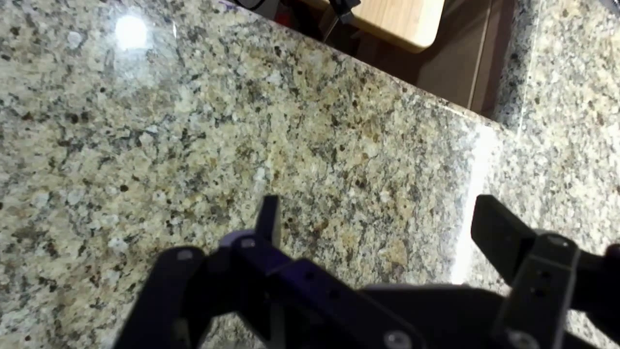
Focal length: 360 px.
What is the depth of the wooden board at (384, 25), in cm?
44.6
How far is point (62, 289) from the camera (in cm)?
24.0
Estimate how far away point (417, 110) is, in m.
0.338
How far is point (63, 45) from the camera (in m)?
0.257
